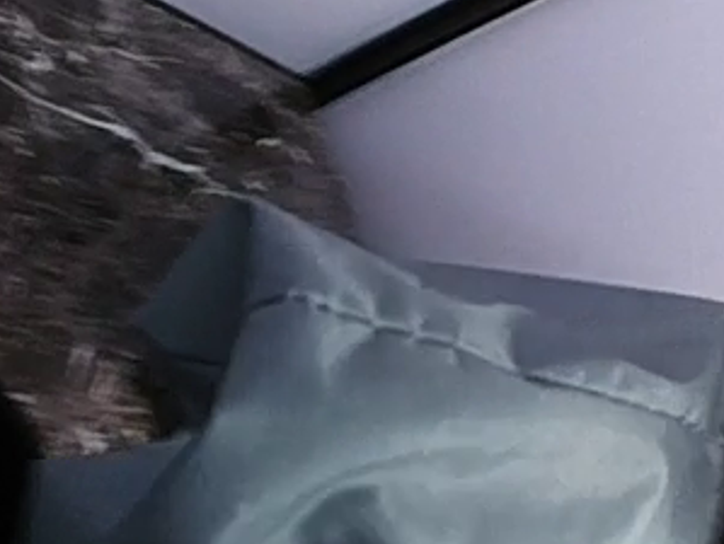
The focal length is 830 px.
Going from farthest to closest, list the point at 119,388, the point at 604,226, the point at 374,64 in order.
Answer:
the point at 374,64 > the point at 604,226 > the point at 119,388

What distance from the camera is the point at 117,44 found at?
1.693ft

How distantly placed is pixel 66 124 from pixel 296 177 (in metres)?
0.27

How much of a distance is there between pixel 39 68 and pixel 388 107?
1.555 ft

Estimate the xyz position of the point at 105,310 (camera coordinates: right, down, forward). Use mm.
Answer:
(-131, 19, 412)

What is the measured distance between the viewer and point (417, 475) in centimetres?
10.4

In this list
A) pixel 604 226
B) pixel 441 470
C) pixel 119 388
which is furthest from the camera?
pixel 604 226

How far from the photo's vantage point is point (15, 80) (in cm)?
41.1

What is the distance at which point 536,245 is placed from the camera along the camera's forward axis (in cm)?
77.4

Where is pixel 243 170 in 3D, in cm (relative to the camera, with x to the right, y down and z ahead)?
(-8.6, -7.5, 60.4)

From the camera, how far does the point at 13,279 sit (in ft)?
1.18

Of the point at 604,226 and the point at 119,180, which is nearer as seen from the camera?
the point at 119,180

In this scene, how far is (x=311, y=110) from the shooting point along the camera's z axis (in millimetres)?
776

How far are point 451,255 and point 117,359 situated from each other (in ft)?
1.50

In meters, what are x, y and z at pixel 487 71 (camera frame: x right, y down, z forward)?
(0.127, -0.202, 0.814)

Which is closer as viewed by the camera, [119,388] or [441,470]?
[441,470]

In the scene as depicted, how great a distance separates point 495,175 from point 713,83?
0.755ft

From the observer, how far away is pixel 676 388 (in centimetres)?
13.0

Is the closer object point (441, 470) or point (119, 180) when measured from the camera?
point (441, 470)

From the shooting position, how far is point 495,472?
110 mm

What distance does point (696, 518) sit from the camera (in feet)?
0.42

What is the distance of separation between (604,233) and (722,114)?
0.16m

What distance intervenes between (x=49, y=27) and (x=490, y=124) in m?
0.47
